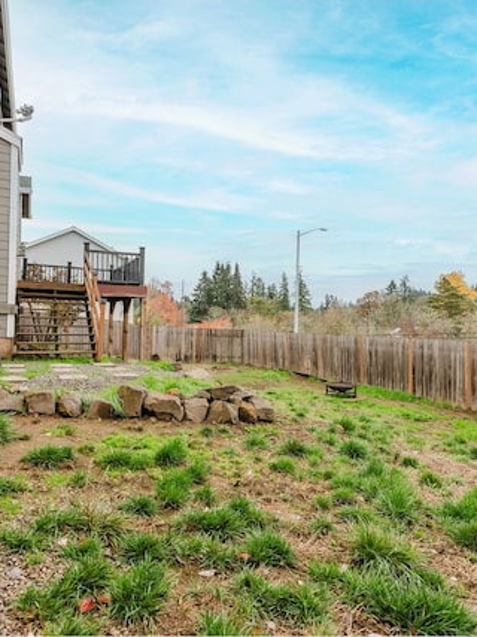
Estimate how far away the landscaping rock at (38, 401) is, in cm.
517.6
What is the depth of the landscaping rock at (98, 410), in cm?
535.9
